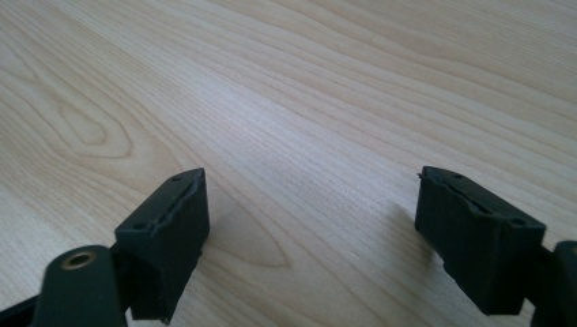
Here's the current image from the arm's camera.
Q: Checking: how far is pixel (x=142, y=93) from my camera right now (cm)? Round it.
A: Around 13 centimeters.
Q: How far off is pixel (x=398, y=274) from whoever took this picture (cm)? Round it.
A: Close to 10 centimeters.
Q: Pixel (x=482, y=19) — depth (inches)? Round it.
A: It's roughly 6 inches from the lens.
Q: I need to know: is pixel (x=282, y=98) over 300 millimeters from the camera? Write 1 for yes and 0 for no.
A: 0
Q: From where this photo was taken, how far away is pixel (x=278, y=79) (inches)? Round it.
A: Somewhere near 6 inches.
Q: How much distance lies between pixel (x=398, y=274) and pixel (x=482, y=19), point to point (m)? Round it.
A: I'd say 0.15 meters.
